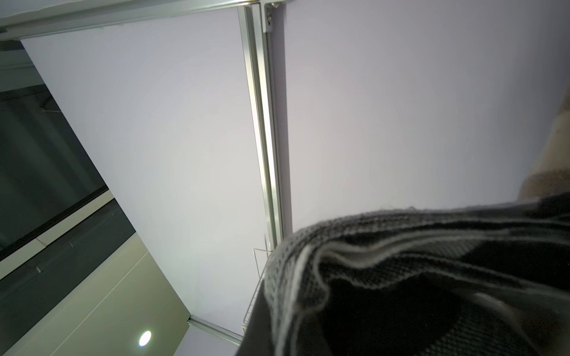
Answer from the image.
What's the range from the camera to the spot at pixel <258, 314>? I need it in centimetres. Roughly is fine. Write numbers in words. -> Seven centimetres
Which is farther away in this picture, the spot at pixel <263, 29> or the spot at pixel <175, 125>? -> The spot at pixel <175, 125>
please estimate depth for the spot at pixel <95, 39>
I need it in centimetres. Roughly is fine. Write numbers in words. -> Thirty-six centimetres
